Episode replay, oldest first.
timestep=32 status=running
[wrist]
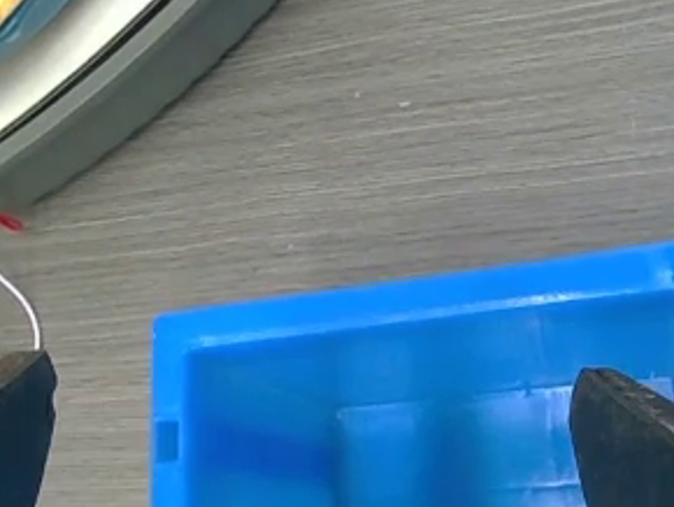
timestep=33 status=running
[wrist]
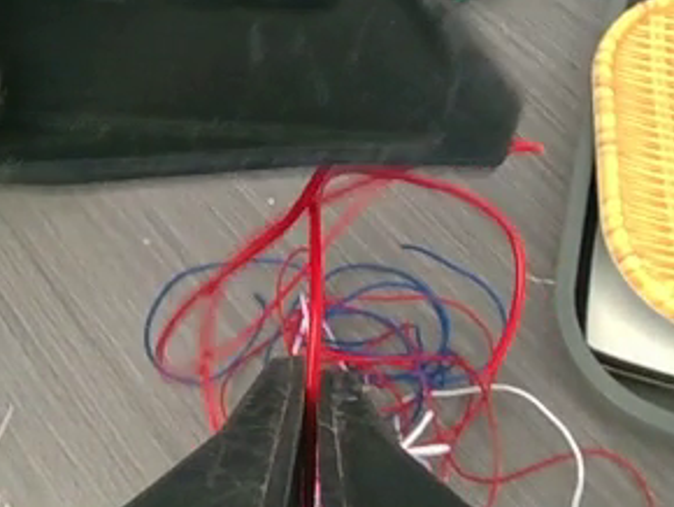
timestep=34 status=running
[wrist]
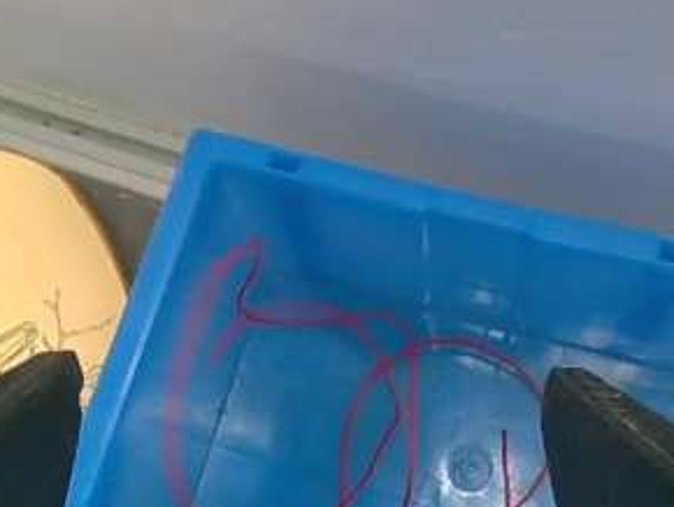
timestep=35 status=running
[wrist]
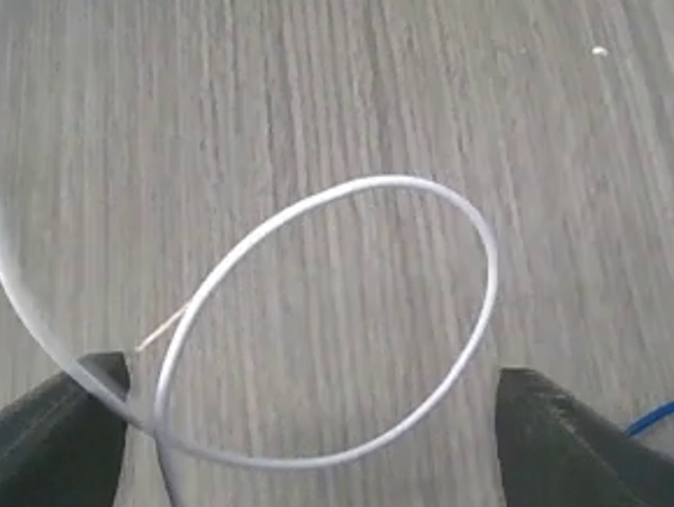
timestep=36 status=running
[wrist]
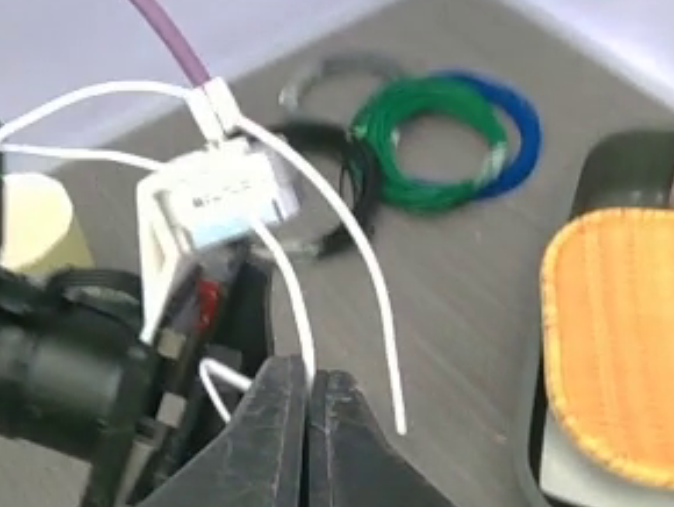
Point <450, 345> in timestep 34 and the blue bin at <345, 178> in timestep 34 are 11.7cm apart.
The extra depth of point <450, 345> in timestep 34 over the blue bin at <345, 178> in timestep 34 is 8.5cm.
